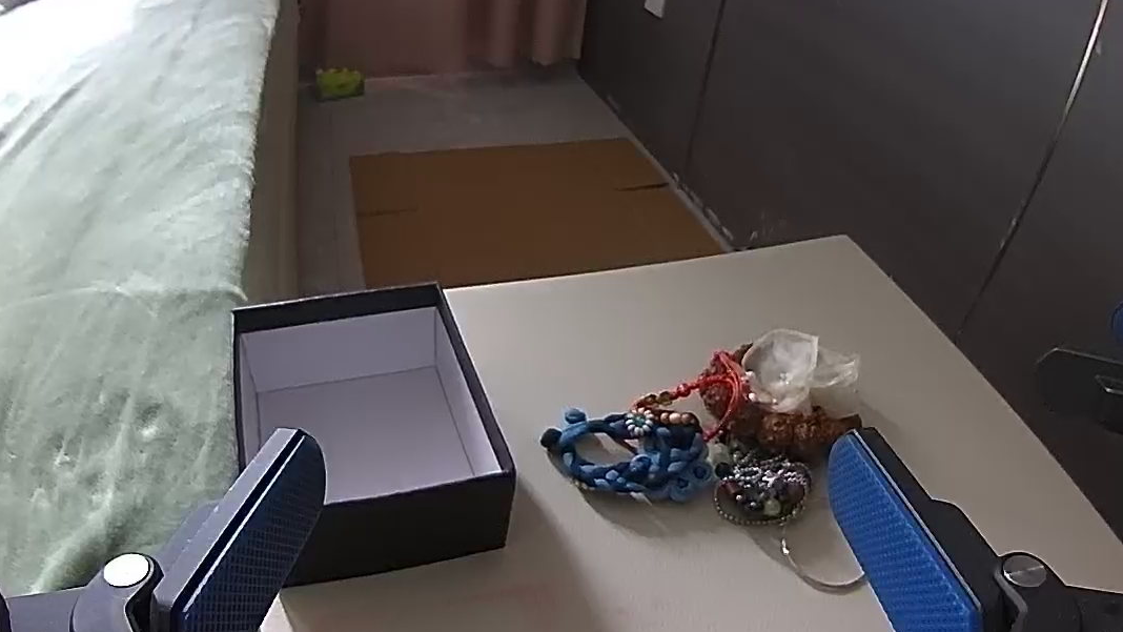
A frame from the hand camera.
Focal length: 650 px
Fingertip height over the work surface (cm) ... 15.3
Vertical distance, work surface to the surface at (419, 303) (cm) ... 5.0
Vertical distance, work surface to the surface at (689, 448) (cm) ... 1.7
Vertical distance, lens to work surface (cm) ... 25.7
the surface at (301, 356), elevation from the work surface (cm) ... 2.8
